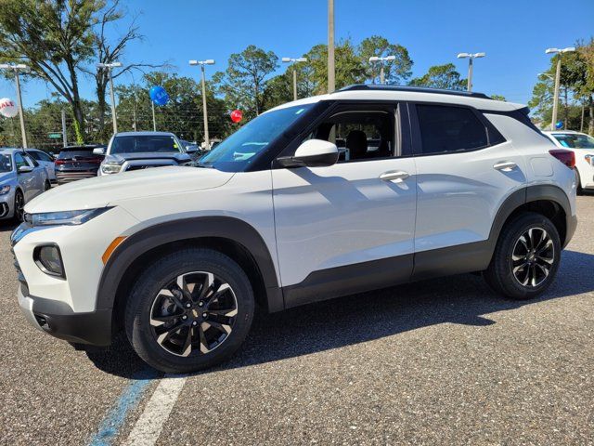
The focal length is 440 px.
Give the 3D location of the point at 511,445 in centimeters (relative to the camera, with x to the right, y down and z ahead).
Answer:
(100, 104, 206)

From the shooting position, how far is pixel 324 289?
304 centimetres

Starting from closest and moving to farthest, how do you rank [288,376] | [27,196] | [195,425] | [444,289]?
[195,425] < [288,376] < [444,289] < [27,196]

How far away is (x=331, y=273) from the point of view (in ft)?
9.97

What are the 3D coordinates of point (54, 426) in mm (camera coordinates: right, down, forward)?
(-1249, 1048, 2271)

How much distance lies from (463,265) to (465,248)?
0.47 ft

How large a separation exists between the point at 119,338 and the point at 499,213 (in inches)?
125

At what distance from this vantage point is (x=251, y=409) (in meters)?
2.39

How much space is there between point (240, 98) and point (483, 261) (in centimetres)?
6215

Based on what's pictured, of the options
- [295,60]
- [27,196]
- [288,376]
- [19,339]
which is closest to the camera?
[288,376]

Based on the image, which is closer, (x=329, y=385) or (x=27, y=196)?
(x=329, y=385)

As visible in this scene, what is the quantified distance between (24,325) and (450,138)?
3802 mm

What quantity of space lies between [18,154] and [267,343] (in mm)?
9632

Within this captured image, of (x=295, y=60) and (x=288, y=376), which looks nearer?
(x=288, y=376)

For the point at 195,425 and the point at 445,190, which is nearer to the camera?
the point at 195,425

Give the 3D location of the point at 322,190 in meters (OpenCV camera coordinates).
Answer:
(0.17, -0.21, 2.96)

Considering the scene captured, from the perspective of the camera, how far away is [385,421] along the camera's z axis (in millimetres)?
2256

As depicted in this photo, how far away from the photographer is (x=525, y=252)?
151 inches

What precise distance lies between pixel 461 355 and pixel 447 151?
1.55 meters

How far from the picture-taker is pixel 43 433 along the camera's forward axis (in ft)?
7.28

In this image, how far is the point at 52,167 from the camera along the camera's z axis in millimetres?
14617

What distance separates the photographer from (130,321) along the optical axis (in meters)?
2.60

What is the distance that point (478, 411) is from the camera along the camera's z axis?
7.63 feet
